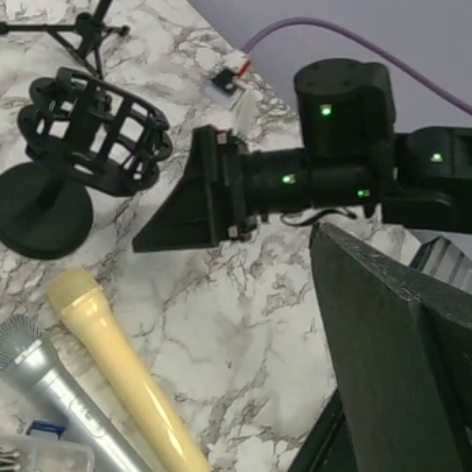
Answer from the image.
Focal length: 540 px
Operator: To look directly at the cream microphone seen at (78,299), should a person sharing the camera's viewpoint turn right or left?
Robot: left
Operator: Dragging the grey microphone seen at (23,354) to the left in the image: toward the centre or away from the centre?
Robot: away from the centre
